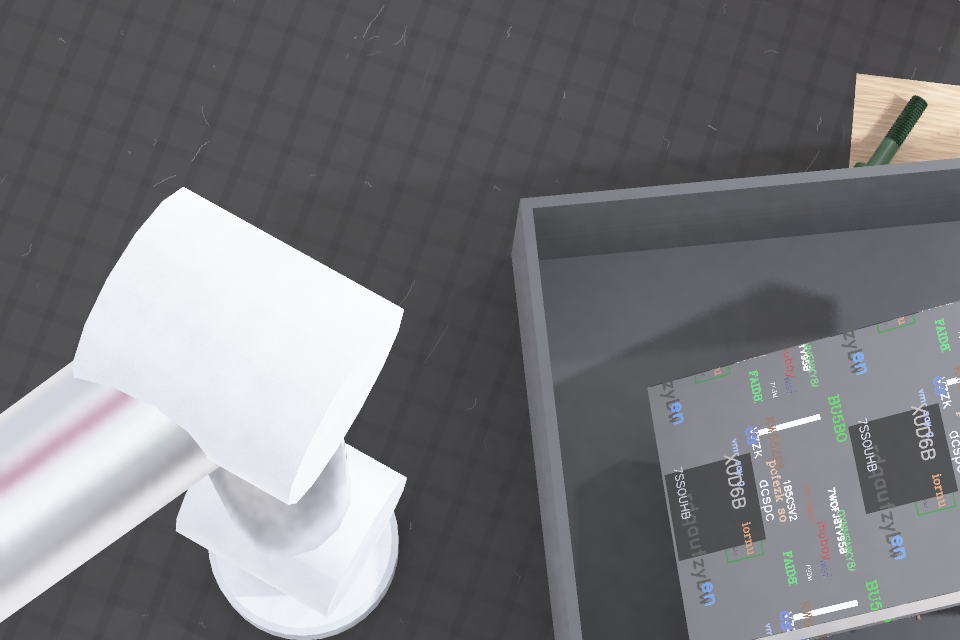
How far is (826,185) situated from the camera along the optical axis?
1.32 metres

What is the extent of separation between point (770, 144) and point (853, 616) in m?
0.34

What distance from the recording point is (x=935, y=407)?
1262 mm

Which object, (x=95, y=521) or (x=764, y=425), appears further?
(x=764, y=425)

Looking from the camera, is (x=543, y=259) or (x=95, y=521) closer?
(x=95, y=521)

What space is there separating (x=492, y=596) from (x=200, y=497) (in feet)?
0.84

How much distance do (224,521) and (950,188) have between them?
48.6 cm

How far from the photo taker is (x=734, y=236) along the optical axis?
4.638 ft

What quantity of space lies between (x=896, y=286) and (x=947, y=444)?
0.19 meters

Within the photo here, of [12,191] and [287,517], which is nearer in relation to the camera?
[287,517]

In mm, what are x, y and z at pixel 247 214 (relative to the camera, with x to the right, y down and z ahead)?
(-146, -66, 1425)

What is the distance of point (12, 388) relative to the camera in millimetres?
1394

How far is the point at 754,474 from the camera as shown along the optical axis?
1.29 meters

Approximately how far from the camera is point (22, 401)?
860 mm

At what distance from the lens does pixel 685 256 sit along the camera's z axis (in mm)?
1423

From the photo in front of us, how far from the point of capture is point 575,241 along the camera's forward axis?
1386mm

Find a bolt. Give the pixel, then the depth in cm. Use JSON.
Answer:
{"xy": [897, 133], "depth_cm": 143.2}

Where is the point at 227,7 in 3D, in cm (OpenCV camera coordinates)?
(-16.2, -20.0, 145.8)
